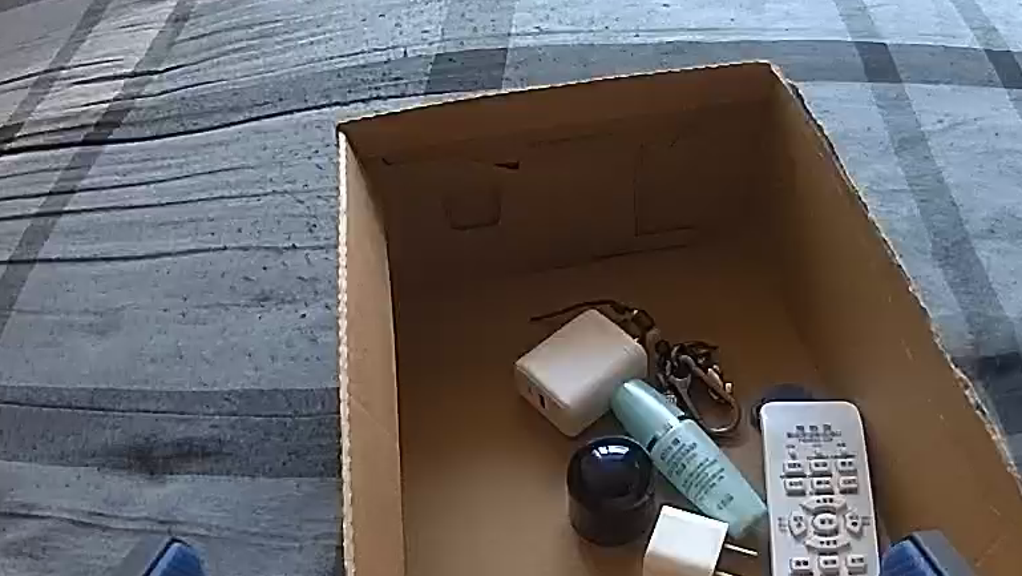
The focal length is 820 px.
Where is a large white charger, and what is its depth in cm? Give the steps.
Pixel: (578, 370)
Endpoints: (535, 410), (621, 330)
Apparent size = √((621 - 535)² + (410 - 330)²) = 117 px
Physical size ≈ 5.4 cm
Distance = focal length × physical size / apparent size = 820 × 5.4 / 117 = 37.8 cm
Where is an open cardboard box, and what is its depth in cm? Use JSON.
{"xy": [370, 451], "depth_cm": 27.1}
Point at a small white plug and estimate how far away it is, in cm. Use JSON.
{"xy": [685, 551], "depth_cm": 31.1}
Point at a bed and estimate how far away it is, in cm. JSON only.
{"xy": [150, 212], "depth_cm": 52.0}
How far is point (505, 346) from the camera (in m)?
0.416
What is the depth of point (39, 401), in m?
0.418
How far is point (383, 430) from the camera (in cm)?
29.2
